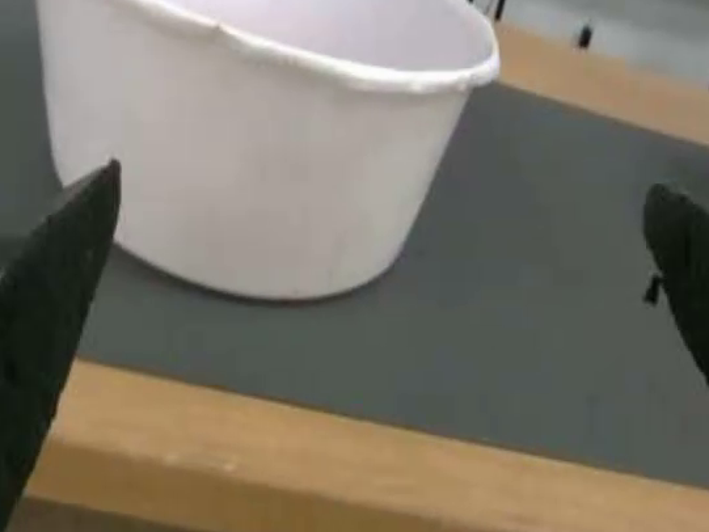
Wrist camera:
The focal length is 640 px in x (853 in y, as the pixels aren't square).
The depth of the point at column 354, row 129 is 23.5 centimetres.
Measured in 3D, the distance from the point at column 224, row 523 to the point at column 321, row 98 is 11.8 centimetres.
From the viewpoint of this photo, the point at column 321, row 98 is 22.2 centimetres away.
